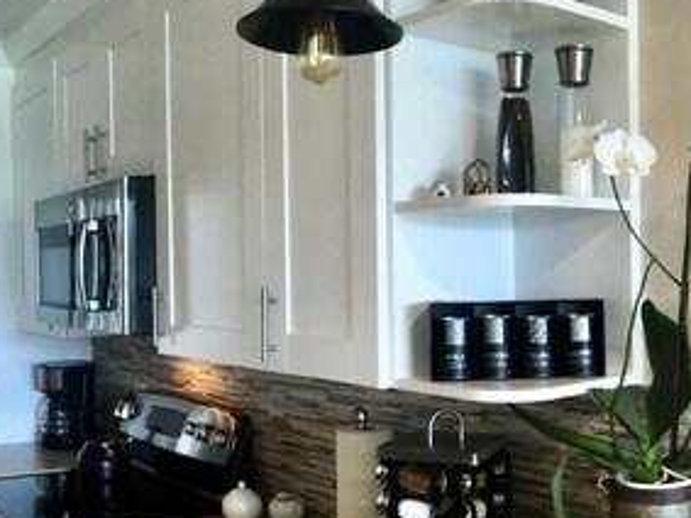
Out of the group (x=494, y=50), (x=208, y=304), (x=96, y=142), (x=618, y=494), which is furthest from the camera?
(x=96, y=142)

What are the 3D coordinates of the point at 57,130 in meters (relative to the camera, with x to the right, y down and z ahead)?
(-0.93, -0.41, 3.50)

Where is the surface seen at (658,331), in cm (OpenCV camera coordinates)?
(51, 12, 158)

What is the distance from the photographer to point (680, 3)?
5.35 ft

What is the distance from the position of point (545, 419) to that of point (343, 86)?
0.72 m

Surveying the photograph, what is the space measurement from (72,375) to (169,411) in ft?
3.54

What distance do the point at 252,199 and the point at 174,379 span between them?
1.38 metres

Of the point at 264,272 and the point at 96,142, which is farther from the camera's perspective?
the point at 96,142

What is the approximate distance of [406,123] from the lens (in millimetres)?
1740

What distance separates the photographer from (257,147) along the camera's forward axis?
2162 millimetres

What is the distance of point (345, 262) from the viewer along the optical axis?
6.09 ft

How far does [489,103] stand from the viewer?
1.85 metres

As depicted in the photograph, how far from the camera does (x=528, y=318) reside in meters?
1.66

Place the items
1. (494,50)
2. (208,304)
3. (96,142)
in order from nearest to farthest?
(494,50), (208,304), (96,142)

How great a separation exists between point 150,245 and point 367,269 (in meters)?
1.09

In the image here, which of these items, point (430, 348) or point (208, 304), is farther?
point (208, 304)

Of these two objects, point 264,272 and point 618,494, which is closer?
point 618,494

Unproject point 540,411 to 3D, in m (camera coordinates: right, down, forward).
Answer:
(0.37, 0.29, 1.86)

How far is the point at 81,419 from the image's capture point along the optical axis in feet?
13.2

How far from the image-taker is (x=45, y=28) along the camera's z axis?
3590 mm

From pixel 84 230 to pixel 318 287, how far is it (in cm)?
124

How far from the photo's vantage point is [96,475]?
314cm

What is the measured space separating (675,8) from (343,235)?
697 mm
